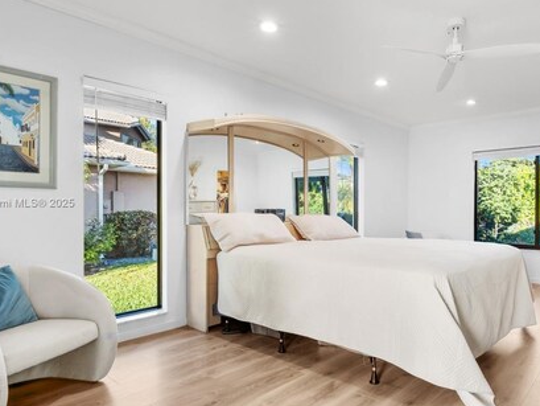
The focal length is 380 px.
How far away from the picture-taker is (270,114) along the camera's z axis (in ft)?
13.9

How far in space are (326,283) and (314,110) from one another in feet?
9.55

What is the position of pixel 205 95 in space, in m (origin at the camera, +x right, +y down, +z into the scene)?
(-0.58, -1.02, 3.72)

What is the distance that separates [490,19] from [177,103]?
105 inches

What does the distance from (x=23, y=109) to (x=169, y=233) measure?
4.42 ft

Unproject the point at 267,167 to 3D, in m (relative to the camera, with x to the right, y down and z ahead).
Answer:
(0.00, -0.38, 4.10)

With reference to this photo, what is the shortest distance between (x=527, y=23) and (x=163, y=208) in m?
3.31

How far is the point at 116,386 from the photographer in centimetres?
239

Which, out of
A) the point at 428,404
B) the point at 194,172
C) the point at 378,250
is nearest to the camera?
the point at 428,404

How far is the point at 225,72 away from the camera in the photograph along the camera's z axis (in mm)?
3854

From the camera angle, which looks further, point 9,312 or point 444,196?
point 444,196

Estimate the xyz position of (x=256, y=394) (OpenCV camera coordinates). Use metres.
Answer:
(-0.06, 1.09, 2.17)

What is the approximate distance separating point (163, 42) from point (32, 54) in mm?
972

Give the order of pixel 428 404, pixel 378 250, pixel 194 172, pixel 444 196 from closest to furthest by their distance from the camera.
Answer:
pixel 428 404 < pixel 378 250 < pixel 194 172 < pixel 444 196

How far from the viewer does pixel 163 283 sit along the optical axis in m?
3.44

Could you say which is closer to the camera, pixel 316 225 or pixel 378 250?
pixel 378 250

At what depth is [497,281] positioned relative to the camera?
7.53 feet

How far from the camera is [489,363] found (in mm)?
2366

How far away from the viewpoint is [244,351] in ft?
9.42

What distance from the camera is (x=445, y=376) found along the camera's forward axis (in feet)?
5.77

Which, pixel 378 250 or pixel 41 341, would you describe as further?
pixel 378 250

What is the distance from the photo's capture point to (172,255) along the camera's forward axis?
3.46 metres

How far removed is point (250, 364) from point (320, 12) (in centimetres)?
256
